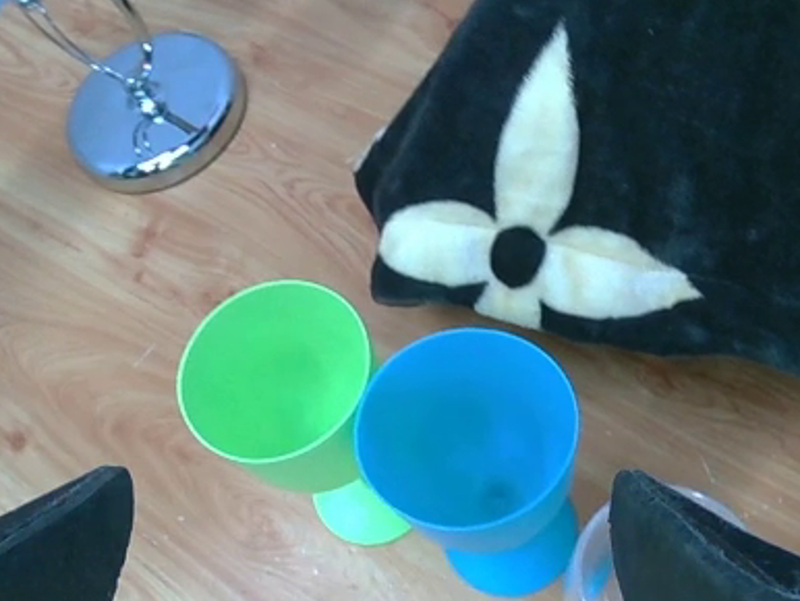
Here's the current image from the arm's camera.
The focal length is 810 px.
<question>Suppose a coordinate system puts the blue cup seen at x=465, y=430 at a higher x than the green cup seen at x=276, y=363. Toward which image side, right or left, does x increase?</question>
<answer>Right.</answer>
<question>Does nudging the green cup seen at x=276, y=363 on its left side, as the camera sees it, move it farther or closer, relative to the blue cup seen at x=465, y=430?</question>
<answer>Closer.</answer>
